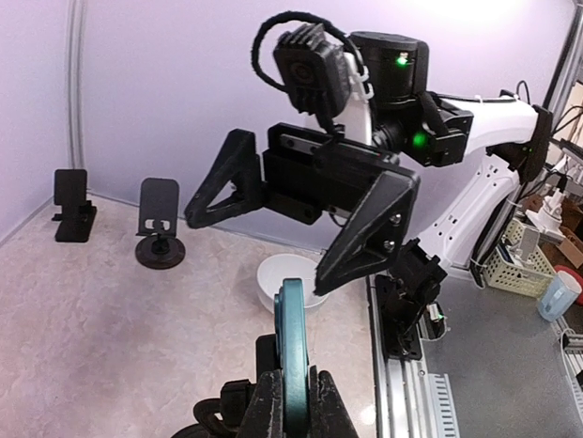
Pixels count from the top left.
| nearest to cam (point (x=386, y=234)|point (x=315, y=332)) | Point (x=386, y=234) |
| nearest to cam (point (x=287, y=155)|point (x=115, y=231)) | Point (x=287, y=155) |
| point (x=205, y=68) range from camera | 58.1 cm |
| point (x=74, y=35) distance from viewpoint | 52.9 cm |
